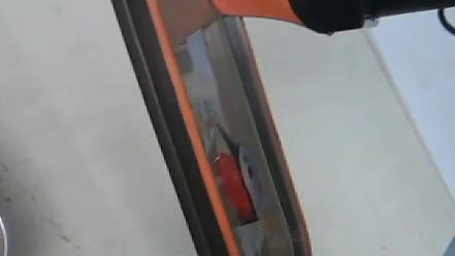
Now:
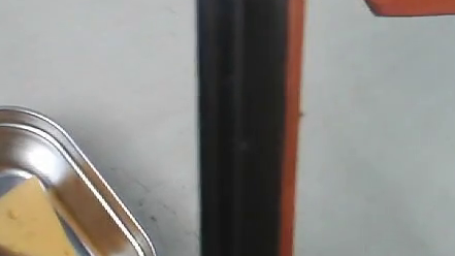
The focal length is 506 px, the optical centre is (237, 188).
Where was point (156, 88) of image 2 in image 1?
[29, 62]
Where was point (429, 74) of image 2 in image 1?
[300, 97]
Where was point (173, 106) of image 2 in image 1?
[46, 85]
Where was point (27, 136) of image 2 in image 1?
out of view
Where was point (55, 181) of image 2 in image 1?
out of view
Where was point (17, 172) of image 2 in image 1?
out of view
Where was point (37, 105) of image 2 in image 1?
out of view
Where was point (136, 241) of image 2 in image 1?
out of view
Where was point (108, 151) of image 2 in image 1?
out of view
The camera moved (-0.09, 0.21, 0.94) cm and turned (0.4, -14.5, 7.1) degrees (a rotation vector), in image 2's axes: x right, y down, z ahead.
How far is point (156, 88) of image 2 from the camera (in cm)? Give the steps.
Same point in image 1: (29, 62)
Lens distortion: small
Without the rotation = (29, 62) rotated by (-0.4, 14.5, -7.1) degrees = (155, 92)
Disparity in y = 92 - 88 = 4 px, too small to triangulate
Depth by eye ≈ 42.2 cm
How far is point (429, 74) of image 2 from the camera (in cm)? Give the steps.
Same point in image 1: (300, 97)
Lens distortion: small
Without the rotation = (300, 97) rotated by (-0.4, 14.5, -7.1) degrees = (424, 79)
Disparity in x = 424 - 429 = -5 px, too small to triangulate
Depth by eye ≈ 58.8 cm
